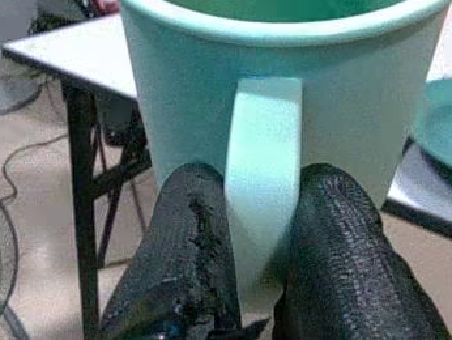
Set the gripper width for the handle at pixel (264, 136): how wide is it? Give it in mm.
11 millimeters

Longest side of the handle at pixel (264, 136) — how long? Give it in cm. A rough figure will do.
4 centimeters

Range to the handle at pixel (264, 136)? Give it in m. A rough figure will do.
0.08 meters

